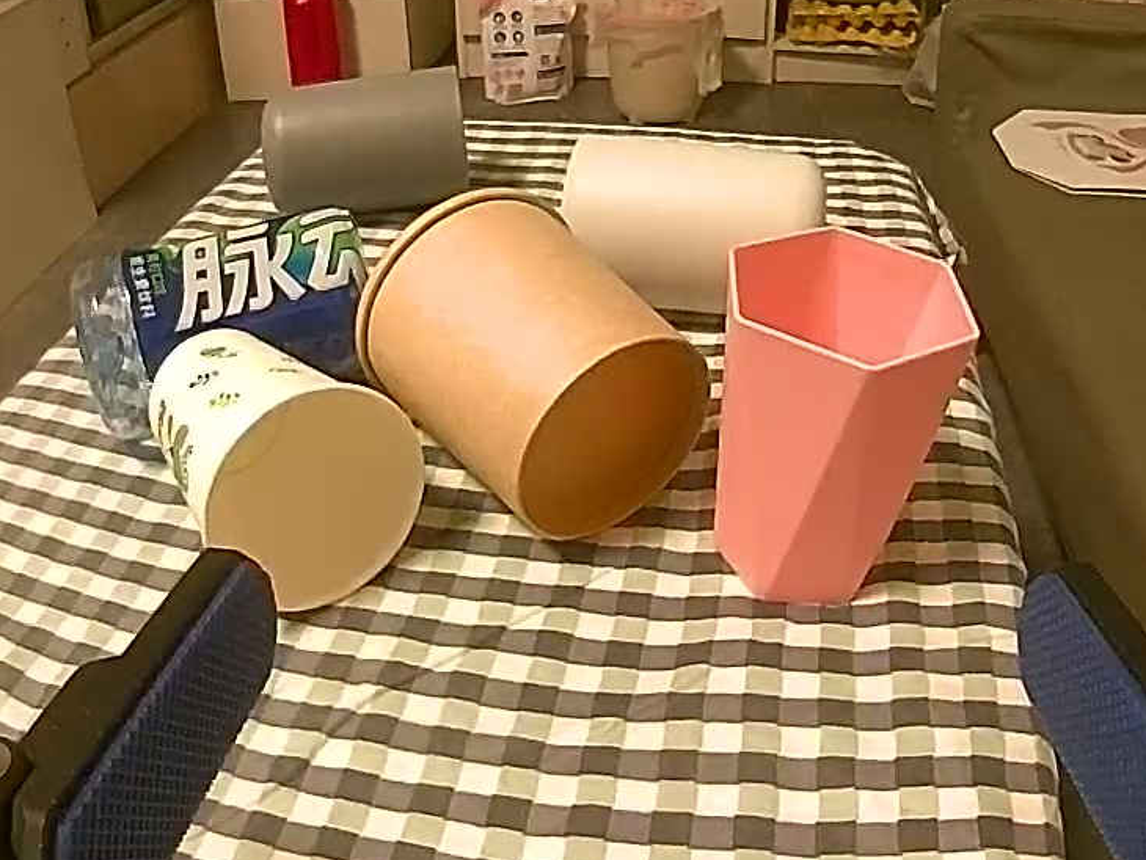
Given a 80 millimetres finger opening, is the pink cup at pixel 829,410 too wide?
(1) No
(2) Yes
1
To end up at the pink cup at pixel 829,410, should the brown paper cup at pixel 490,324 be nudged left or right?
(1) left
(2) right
2
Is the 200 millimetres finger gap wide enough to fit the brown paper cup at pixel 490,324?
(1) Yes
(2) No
1
